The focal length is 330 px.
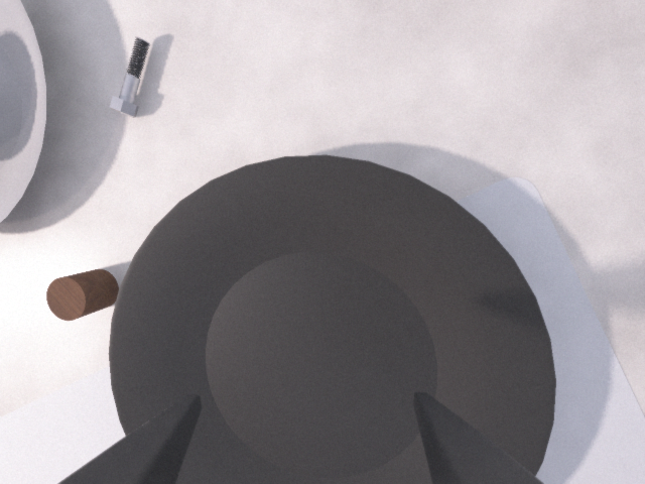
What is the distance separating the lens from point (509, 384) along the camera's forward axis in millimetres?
166

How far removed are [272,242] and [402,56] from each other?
120mm

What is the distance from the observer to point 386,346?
186 mm

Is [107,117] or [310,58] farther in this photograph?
[107,117]

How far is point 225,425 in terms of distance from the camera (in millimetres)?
206

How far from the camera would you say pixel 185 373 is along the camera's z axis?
0.665 feet

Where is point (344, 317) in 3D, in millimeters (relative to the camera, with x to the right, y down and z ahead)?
(12, 42, 188)

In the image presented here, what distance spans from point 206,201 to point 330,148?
7.3 centimetres

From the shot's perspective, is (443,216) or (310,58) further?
(310,58)

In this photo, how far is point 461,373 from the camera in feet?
0.581

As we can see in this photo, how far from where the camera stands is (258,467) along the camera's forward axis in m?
0.204

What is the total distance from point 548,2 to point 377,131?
0.099m

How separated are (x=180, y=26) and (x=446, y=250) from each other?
193 millimetres

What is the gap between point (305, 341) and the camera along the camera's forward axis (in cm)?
19.3

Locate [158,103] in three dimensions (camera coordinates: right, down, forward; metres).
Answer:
(-0.097, -0.082, 0.196)

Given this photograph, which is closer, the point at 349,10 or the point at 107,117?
the point at 349,10

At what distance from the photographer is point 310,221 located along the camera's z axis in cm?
17.9
